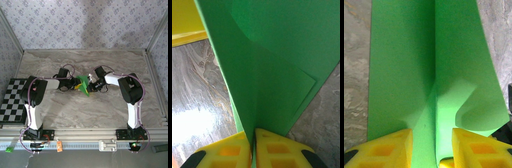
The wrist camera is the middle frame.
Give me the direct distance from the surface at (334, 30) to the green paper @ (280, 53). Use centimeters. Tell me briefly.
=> The distance separating the surface at (334, 30) and the green paper @ (280, 53) is roughly 2.5 cm.
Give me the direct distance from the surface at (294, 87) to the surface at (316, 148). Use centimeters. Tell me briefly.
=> The distance separating the surface at (294, 87) and the surface at (316, 148) is roughly 3.3 cm.
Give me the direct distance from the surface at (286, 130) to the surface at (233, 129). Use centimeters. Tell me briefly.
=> The distance separating the surface at (286, 130) and the surface at (233, 129) is roughly 5.2 cm.
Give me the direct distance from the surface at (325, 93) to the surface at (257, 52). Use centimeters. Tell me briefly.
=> The distance separating the surface at (325, 93) and the surface at (257, 52) is roughly 4.1 cm.
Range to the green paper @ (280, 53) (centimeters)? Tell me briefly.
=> The range from the camera to the green paper @ (280, 53) is 7.1 cm.
